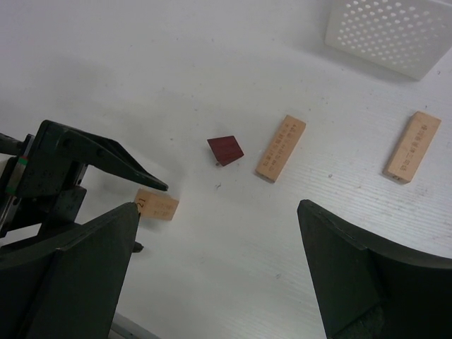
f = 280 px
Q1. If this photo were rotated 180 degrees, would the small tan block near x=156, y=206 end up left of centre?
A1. no

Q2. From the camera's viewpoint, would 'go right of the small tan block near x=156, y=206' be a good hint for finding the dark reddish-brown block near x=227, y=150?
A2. yes

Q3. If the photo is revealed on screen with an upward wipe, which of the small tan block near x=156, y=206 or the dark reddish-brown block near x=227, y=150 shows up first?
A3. the small tan block

